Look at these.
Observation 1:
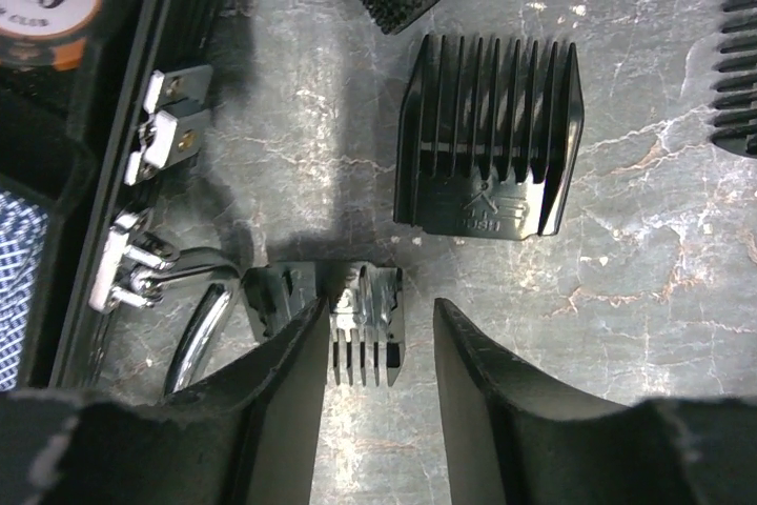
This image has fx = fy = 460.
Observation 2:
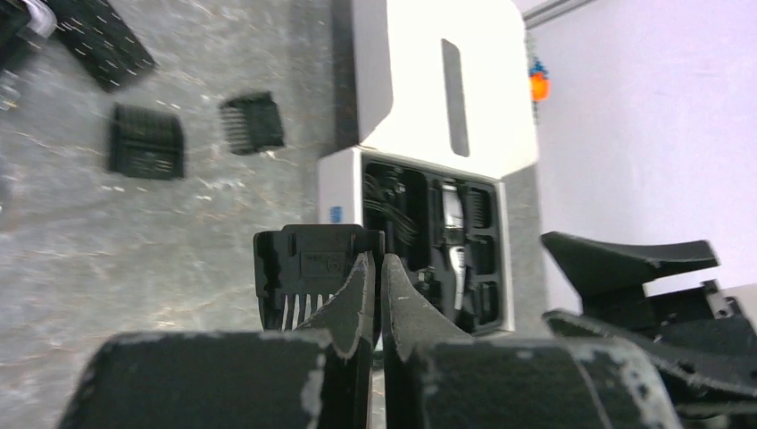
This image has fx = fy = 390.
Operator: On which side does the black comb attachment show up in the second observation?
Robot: Left
